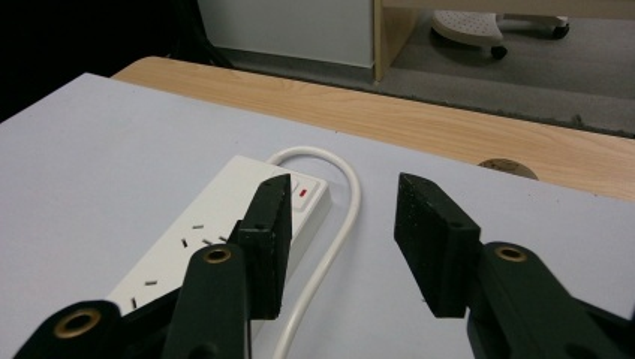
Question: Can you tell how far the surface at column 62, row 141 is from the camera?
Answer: approx. 14.1 in

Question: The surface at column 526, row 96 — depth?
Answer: approx. 49.3 in

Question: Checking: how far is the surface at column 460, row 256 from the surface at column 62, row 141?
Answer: approx. 16.9 in

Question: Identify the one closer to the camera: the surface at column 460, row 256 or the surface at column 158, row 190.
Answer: the surface at column 460, row 256

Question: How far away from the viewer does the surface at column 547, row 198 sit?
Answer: approx. 9.1 in

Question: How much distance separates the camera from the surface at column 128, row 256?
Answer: approx. 9.5 in

